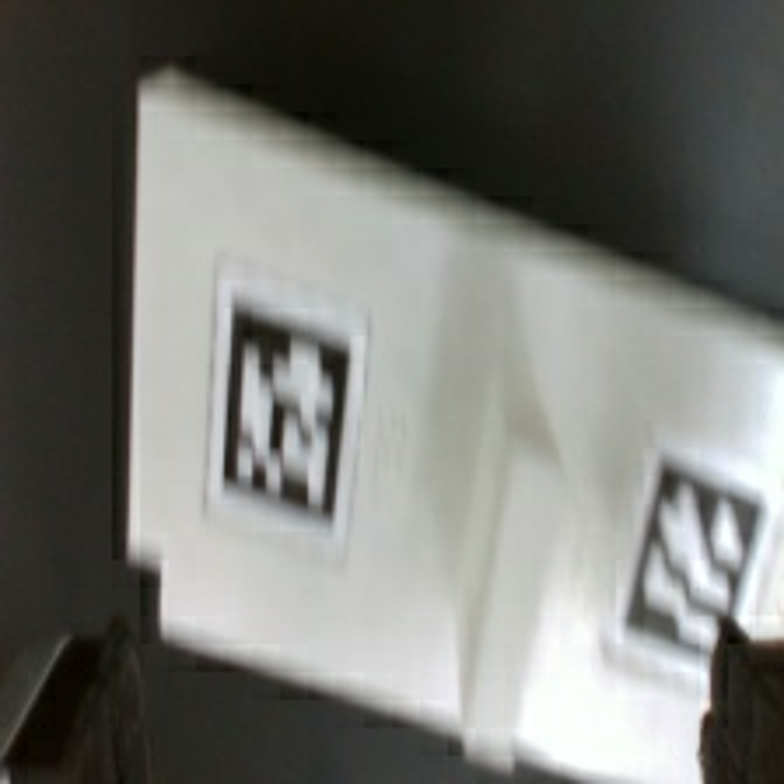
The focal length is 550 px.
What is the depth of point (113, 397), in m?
0.107
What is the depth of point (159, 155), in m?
0.085
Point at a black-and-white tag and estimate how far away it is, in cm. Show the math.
Position in the image: (288, 358)
Edges: (213, 397), (357, 407)
Size in the image = √((357 - 213)² + (407 - 397)²) = 144 px
Actual size ≈ 2.4 cm
Distance from the camera = focal length · actual size / size in the image = 550 · 2.4 / 144 = 9.2 cm
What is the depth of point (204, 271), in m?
0.089
